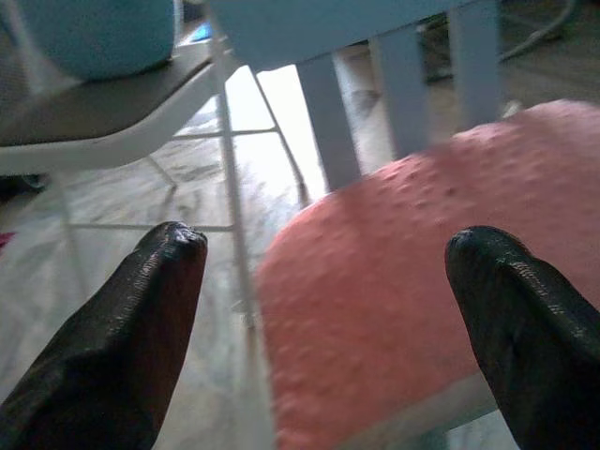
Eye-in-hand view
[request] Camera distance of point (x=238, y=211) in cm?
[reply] 63.7
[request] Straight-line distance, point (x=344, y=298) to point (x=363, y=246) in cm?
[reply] 4.5
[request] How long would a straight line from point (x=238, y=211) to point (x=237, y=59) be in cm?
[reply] 31.7
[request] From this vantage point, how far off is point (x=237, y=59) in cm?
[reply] 35.2
